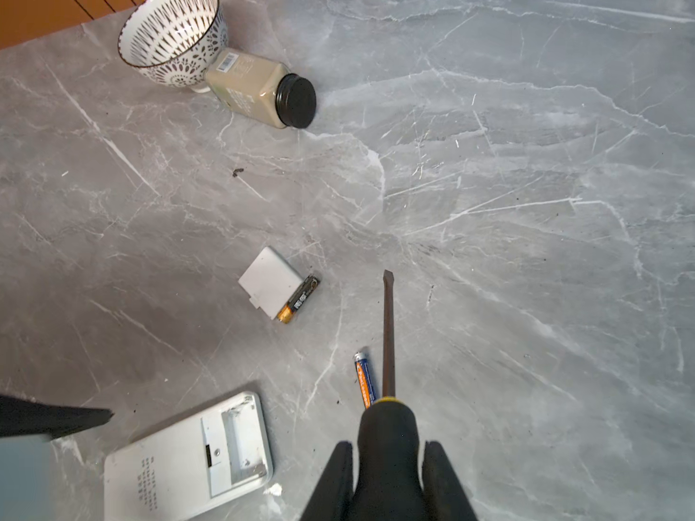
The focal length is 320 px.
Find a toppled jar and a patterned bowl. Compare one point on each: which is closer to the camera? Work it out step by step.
Toppled jar: at (258, 88), depth ≈ 29.2 cm
Patterned bowl: at (172, 41), depth ≈ 36.7 cm
Comparison: 29.2 < 36.7
Closer: toppled jar
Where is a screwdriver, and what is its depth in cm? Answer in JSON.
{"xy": [389, 334], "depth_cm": 15.3}
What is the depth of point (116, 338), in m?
0.289
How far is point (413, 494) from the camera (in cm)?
7.4
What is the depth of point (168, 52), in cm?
36.6
